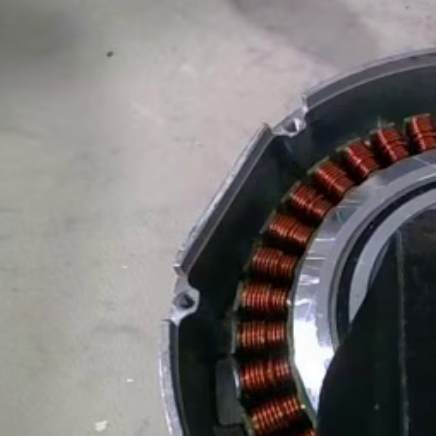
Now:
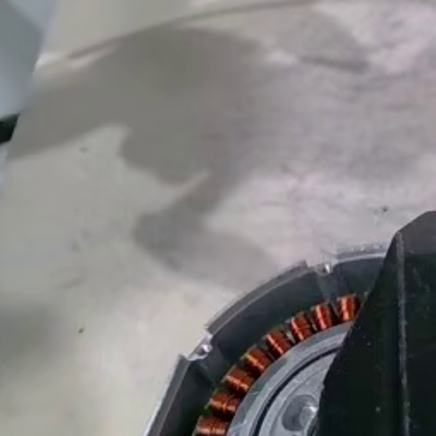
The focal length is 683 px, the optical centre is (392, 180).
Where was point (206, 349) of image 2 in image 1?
[298, 125]
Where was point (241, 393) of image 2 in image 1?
[334, 197]
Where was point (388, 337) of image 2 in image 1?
on the gripper
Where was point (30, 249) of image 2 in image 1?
out of view
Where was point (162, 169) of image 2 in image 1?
out of view
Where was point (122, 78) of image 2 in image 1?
out of view
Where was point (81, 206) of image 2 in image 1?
out of view
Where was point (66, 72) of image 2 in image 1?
out of view
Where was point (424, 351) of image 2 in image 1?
on the gripper
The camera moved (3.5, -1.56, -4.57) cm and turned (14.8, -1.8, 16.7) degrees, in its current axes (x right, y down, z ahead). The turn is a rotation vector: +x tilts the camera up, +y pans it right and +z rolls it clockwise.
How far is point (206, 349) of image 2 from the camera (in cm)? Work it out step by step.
In image 1: (298, 125)
Lens distortion: small
Corrected for the turn = (298, 125) rotated by (-14.8, 1.8, -16.7) degrees = (332, 327)
Disparity in x = 332 - 206 = 126 px
Pixels from centre = 332 - 392 = -60 px
Depth = (focal length * move right - pixels from centre * move ahead) / disparity = (683 * 3.5 - (-60) * (-4.57)) / 126 = (2390.5 - 274.2) / 126 = 2116.3 / 126 = 16.8 cm
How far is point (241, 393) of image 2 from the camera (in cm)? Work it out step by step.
In image 1: (334, 197)
Lens distortion: small
Corrected for the turn = (334, 197) rotated by (-14.8, 1.8, -16.7) degrees = (387, 390)
Disparity in x = 387 - 241 = 146 px
Pixels from centre = 387 - 392 = -5 px
Depth = (focal length * move right - pixels from centre * move ahead) / disparity = (683 * 3.5 - (-5) * (-4.57)) / 146 = (2390.5 - 22.85) / 146 = 2367.65 / 146 = 16.2 cm
